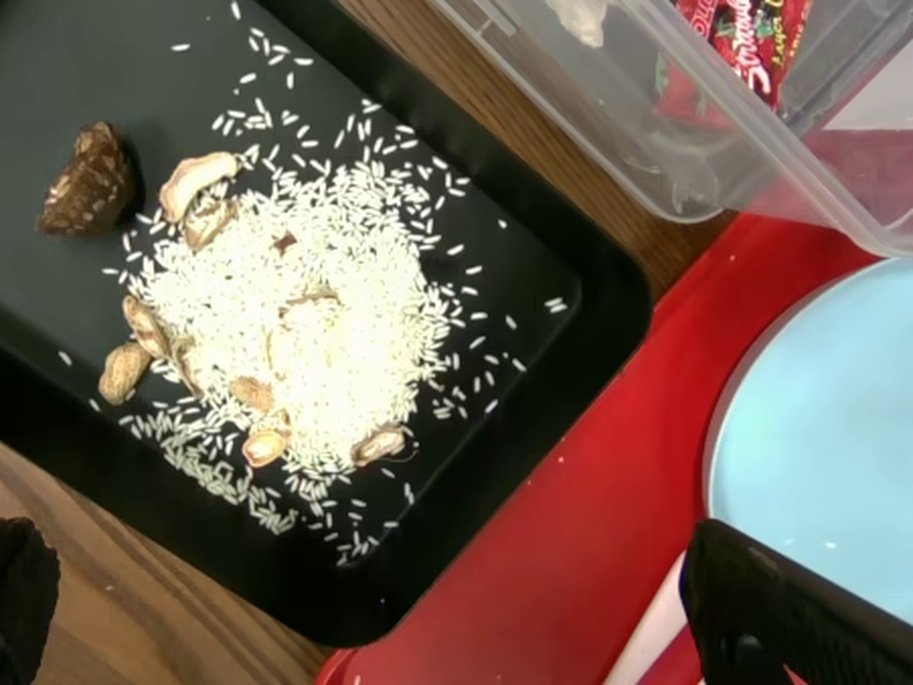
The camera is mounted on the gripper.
What is the forward (approach-axis) distance from the jaw tips to the pale blue plate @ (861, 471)? Answer in cm.
around 16.3 centimetres

Identify whether the pale blue plate is left or right of the gripper in the image.
right

